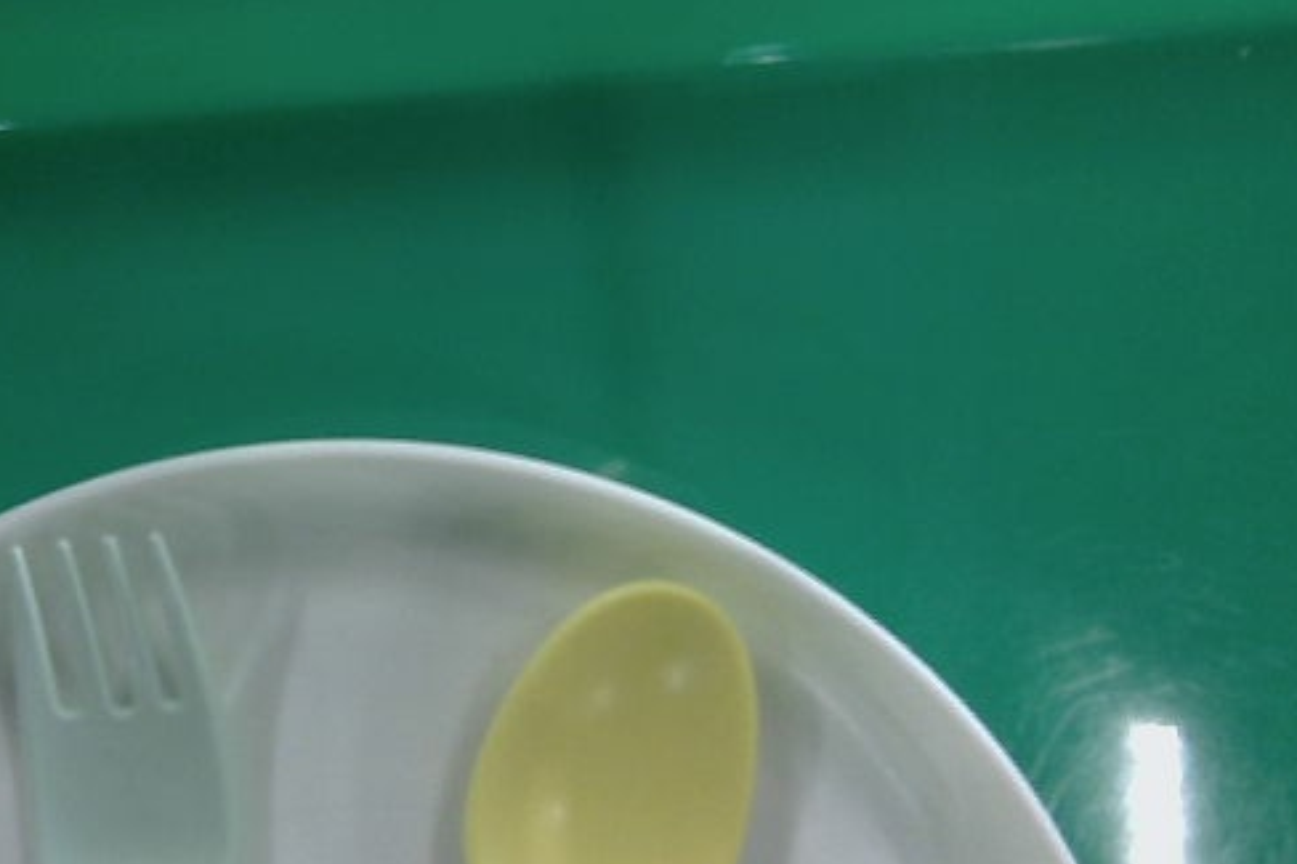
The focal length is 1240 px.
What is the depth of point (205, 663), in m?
0.15
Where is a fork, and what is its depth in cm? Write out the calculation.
Position in the image: (123, 756)
Opposite edges: (28, 818), (231, 795)
Apparent size = √((231 − 28)² + (818 − 795)²) = 204 px
True size ≈ 2.5 cm
Distance from the camera = focal length × true size / apparent size = 1240 × 2.5 / 204 = 15.2 cm
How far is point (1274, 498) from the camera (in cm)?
15.4
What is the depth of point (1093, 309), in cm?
15.3
